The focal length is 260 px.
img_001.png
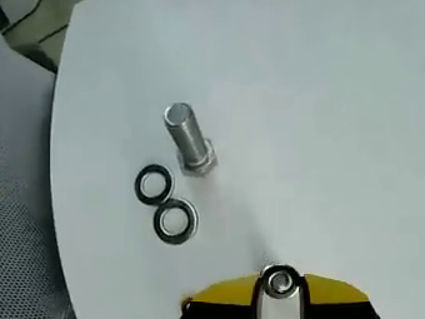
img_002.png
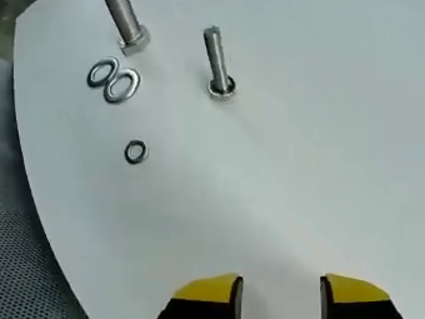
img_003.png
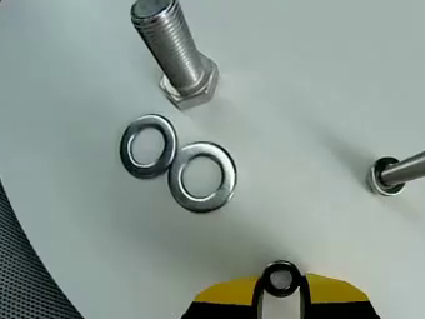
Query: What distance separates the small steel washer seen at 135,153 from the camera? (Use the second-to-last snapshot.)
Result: 0.188 m
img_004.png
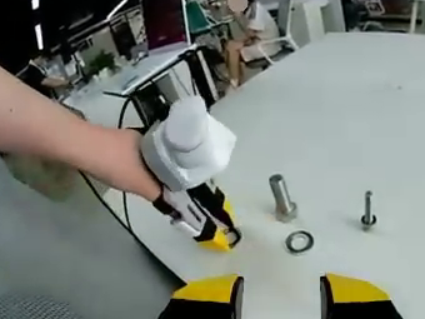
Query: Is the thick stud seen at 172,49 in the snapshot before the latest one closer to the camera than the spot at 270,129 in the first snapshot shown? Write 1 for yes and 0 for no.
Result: 1
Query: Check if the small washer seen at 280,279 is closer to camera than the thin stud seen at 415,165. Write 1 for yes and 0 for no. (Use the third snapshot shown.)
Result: 0
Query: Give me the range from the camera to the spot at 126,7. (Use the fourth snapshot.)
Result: 4.735 m
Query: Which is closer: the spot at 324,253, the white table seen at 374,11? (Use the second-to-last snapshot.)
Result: The spot at 324,253
